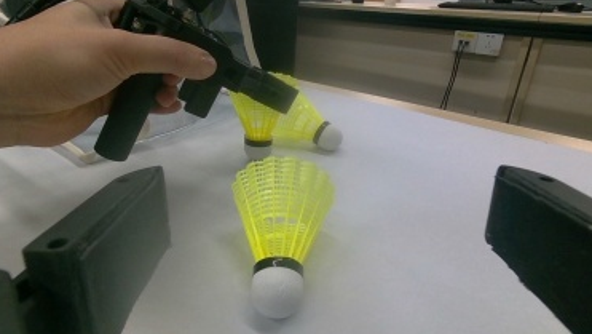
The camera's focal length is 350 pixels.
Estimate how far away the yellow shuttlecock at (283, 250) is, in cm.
19.0
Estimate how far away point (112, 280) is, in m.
0.060
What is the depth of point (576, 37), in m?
1.238
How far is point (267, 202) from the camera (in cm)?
19.9
